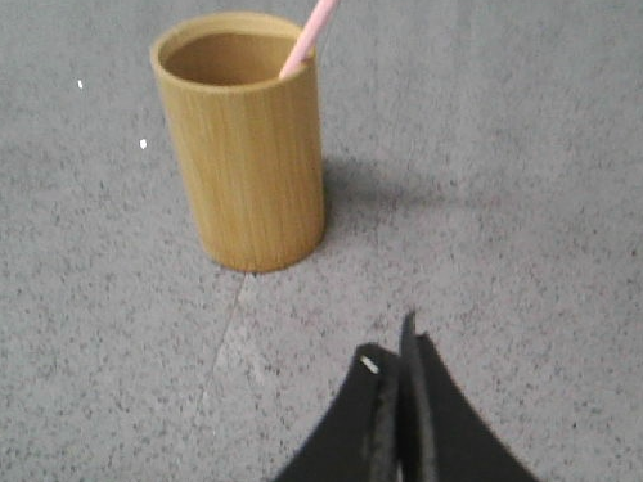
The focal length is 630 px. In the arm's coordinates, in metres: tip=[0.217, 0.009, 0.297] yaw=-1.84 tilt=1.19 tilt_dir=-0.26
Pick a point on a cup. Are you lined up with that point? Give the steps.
Cup: at (243, 125)
Where the gripper would land if lowered vertically: below the picture
Offset right in the picture: about -0.075 m
Offset up in the picture: about 0.195 m
Picture right, in the arm's axes = (cos(yaw), sin(yaw)) = (cos(-1.84), sin(-1.84)) = (-0.266, -0.964)
Picture up, in the arm's axes = (-sin(yaw), cos(yaw)) = (0.964, -0.266)
Move = offset right * picture right + offset up * picture up = -0.075 * (-0.266, -0.964) + 0.195 * (0.964, -0.266) = (0.208, 0.020) m
Goal = tip + move = (0.217, 0.009) + (0.208, 0.020) = (0.425, 0.029) m
Distance to move = sqrt(0.208^2 + 0.020^2) = 0.209 m
Lined up (within 0.02 m)? 0.209 >= 0.02, so no
